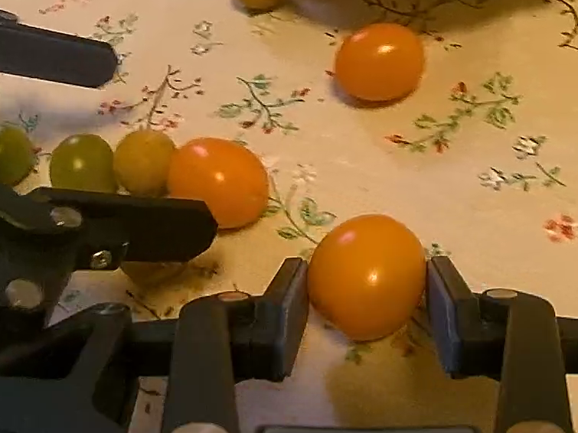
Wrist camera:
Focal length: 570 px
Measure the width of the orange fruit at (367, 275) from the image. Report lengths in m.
0.029 m

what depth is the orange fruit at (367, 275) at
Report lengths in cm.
13.4 cm

